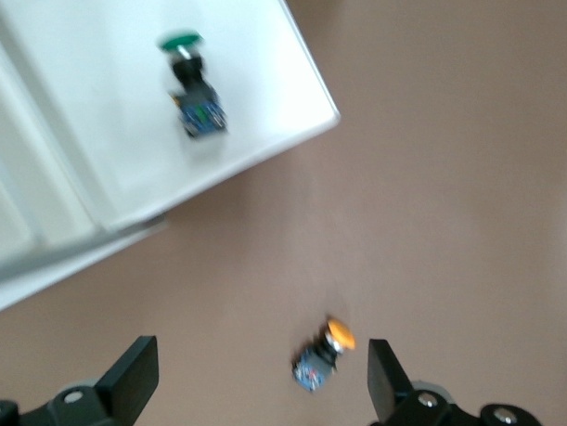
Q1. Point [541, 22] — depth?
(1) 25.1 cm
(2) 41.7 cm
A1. 2

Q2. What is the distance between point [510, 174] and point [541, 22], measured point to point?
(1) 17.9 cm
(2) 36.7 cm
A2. 1

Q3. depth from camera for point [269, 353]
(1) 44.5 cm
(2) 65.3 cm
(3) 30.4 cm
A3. 1

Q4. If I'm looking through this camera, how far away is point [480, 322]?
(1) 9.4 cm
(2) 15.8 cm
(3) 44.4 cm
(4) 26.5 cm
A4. 3

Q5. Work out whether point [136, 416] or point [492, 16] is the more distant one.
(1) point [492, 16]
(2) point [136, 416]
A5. 1

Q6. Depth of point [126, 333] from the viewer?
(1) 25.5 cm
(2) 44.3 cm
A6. 2

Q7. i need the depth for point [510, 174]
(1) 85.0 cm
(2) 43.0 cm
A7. 2

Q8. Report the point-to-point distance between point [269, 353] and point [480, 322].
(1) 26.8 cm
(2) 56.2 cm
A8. 1

